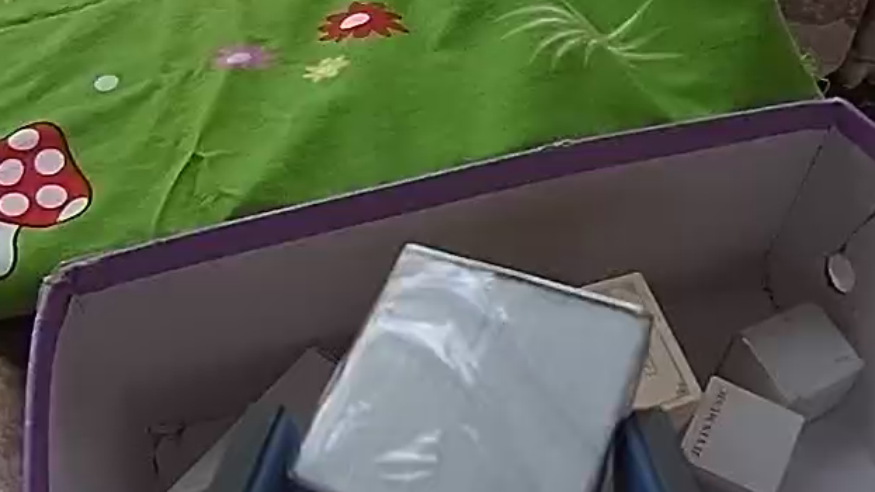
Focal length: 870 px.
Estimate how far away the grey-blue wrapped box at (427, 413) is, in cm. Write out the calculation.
Real span ≈ 4.0 cm
Edges: (330, 380), (605, 474)
Apparent span = √((605 - 330)² + (474 - 380)²) = 291 px
Depth = focal length · real span / apparent span = 870 · 4.0 / 291 = 12.0 cm
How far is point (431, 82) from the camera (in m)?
0.323
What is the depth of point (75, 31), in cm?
34.7
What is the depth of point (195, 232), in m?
0.260
